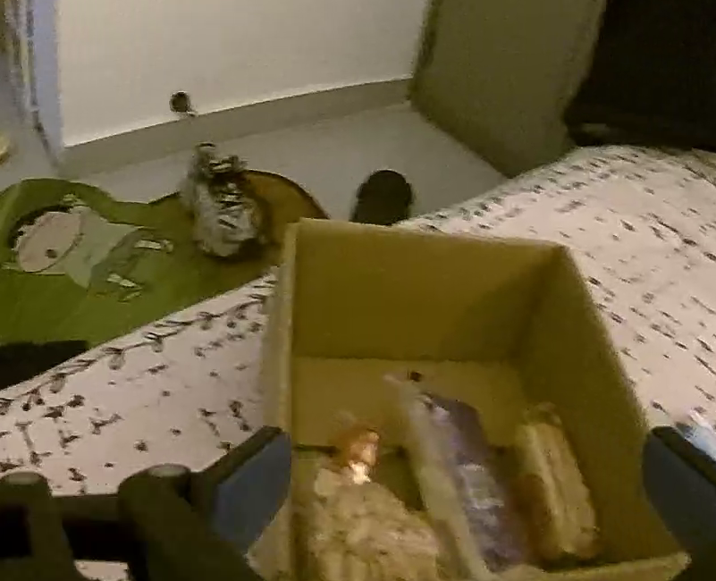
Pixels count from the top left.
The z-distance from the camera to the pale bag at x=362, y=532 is 27.1 cm.
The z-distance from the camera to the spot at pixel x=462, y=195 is 140.7 cm.
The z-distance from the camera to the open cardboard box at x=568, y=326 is 33.7 cm.
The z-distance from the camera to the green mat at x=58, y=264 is 106.5 cm.
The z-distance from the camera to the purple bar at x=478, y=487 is 28.9 cm.
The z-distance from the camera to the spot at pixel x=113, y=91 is 122.3 cm.
